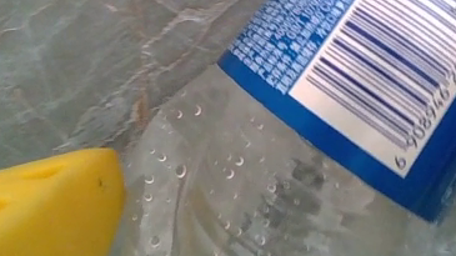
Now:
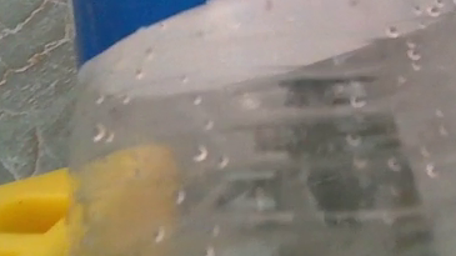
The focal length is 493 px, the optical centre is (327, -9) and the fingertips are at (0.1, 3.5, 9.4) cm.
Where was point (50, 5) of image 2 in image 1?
[196, 50]
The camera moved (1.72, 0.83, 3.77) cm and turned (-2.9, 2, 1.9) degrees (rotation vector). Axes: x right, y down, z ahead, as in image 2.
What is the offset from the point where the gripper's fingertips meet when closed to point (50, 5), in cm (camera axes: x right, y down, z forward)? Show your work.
Match in image 1: (196, 50)
Lens distortion: small
Corrected for the turn = (196, 50) rotated by (2.9, -2, -1.9) degrees = (180, 30)
Disparity in x = 180 − 50 = 130 px
Pixels from centre = 180 − 327 = -147 px
Depth = (focal length × move right − pixels from centre × move ahead) / disparity = (493 × 1.72 − (-147) × 3.77) / 130 = (847.96 − (-554.19)) / 130 = 1402.15 / 130 = 10.8 cm
Right of the camera = (x − centre x) × depth / focal length = (50 − 327) × 10.8 / 493 = -6.1 cm
Down from the camera = (y − centre y) × depth / focal length = (5 − (-9)) × 10.8 / 493 = 0.3 cm
From the fingertips = (right, down, depth) − fingertips = (-6.1, 0.3, 10.8) − (0.1, 3.5, 9.4) = (-6.2, -3.2, 1.4) cm
Would the fingertips close on that exact spot? no
